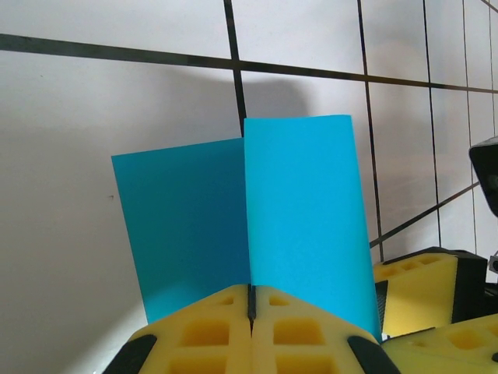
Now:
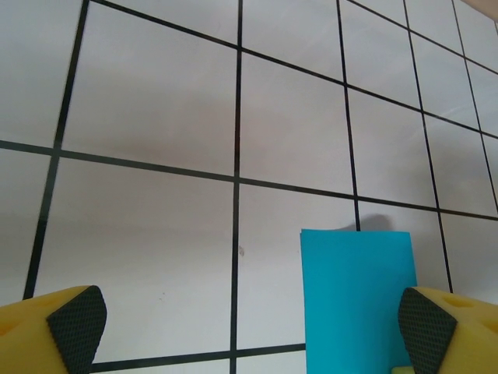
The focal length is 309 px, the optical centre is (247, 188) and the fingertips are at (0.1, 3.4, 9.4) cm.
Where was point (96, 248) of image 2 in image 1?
out of view
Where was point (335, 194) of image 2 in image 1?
[193, 58]
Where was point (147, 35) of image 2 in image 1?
out of view
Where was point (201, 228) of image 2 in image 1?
out of view
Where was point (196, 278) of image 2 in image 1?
out of view
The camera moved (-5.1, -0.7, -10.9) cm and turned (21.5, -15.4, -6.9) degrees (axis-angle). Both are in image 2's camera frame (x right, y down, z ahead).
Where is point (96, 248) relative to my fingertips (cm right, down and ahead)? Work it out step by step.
Same point in image 1: out of view, so can't triangulate
Depth: about 15.2 cm
Right of the camera = (x - centre x) * depth / focal length = (96 - 247) * 15.2 / 309 = -7.4 cm
Down from the camera = (y - centre y) * depth / focal length = (248 - 188) * 15.2 / 309 = 3.0 cm
Offset = (right, down, depth) - fingertips = (-7.4, 3.0, 15.2) - (0.1, 3.4, 9.4) = (-7.5, -0.4, 5.8) cm
Between the fingers? no
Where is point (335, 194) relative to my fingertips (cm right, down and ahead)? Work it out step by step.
Same point in image 1: (193, 58)
Lens distortion: small
With the camera's turn undone = (193, 58) rotated by (-21.5, 15.4, 6.9) degrees = (286, 181)
Disparity in x = 286 - 335 = -49 px
Pixels from centre = 286 - 247 = 39 px
Depth = (focal length * move right - pixels from centre * move ahead) / disparity = (309 * (-5.1) - 39 * (-10.9)) / (-49) = (-1575.9 - (-425.1)) / (-49) = -1150.8 / (-49) = 23.5 cm
Right of the camera = (x - centre x) * depth / focal length = (335 - 247) * 23.5 / 309 = 6.7 cm
Down from the camera = (y - centre y) * depth / focal length = (194 - 188) * 23.5 / 309 = 0.5 cm
Offset = (right, down, depth) - fingertips = (6.7, 0.5, 23.5) - (0.1, 3.4, 9.4) = (6.6, -2.9, 14.1) cm
Between the fingers? no
